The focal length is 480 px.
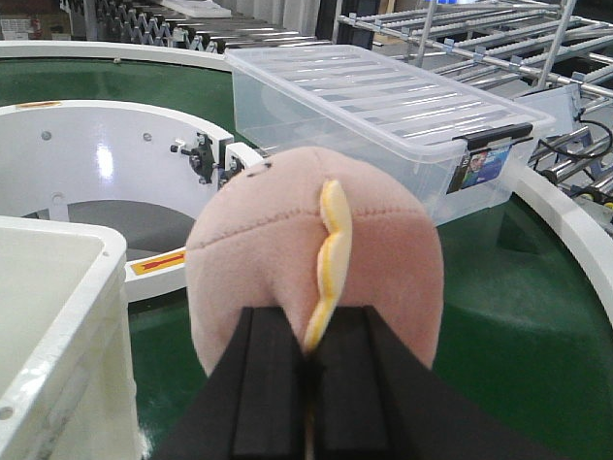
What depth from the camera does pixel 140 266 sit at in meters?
0.59

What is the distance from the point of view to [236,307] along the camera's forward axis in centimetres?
11.5

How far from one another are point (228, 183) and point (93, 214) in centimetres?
104.5

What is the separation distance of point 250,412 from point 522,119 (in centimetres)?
87.4

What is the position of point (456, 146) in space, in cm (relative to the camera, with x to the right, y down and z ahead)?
(21.8, -12.2, 69.4)

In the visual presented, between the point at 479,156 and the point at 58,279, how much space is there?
63.5 cm

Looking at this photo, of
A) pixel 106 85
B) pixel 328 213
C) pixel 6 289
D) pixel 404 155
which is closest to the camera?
pixel 328 213

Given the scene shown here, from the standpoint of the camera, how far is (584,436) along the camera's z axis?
0.50m

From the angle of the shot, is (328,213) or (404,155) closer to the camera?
(328,213)

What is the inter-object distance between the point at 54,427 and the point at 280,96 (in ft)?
2.44

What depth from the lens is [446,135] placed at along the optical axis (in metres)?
0.73

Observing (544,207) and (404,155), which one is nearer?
(404,155)

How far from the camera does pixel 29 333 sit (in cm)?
33.2

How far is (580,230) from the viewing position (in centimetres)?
79.3

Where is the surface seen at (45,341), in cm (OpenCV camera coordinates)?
(-12.9, 5.5, 24.2)

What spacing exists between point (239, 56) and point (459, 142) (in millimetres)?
518

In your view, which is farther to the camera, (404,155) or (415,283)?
(404,155)

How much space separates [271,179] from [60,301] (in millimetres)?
255

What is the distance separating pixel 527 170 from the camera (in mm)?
986

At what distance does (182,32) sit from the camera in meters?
2.13

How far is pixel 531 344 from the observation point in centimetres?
60.1

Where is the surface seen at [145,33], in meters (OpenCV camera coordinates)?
(-0.803, -0.980, 2.380)

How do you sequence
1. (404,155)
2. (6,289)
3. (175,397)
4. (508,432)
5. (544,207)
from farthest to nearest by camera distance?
(544,207), (404,155), (175,397), (6,289), (508,432)
